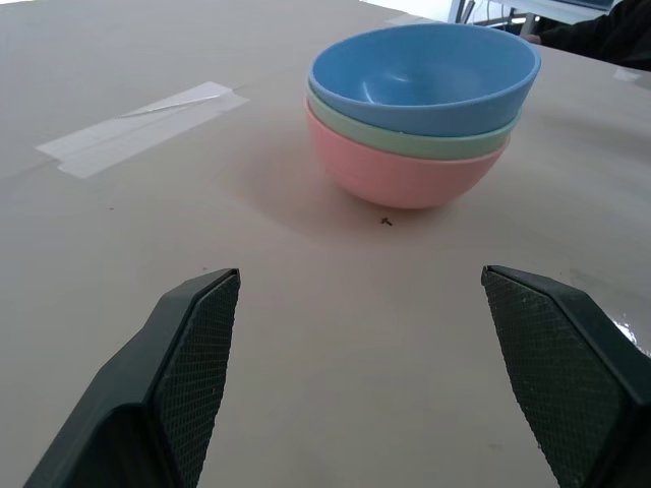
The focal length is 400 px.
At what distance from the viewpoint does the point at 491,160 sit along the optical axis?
234 mm

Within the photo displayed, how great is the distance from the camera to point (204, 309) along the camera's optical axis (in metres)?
0.08

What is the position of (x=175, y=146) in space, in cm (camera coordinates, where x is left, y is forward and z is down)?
(12.3, 32.7, -8.2)

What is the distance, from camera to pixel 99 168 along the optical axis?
0.975 ft

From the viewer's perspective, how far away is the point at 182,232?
0.823 ft

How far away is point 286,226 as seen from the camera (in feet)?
0.86

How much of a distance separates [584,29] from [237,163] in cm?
109.5

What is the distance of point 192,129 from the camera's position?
350 millimetres

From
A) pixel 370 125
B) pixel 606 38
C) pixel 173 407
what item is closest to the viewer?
pixel 173 407

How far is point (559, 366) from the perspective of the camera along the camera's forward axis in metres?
0.07

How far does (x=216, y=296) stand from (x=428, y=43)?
28.3 centimetres

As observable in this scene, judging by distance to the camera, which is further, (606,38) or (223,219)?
(606,38)

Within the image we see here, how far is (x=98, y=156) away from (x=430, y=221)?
0.26 m

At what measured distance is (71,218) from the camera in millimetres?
253

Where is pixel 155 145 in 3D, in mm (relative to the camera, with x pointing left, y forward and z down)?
(139, 325, -83)

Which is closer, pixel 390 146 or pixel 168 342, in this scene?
pixel 168 342

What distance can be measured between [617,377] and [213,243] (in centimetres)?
21.9

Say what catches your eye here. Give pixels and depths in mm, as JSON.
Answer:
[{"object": "green bowl", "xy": [427, 144], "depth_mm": 211}, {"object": "pink bowl", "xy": [402, 178], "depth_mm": 230}, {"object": "blue bowl", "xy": [421, 78], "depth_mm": 302}]
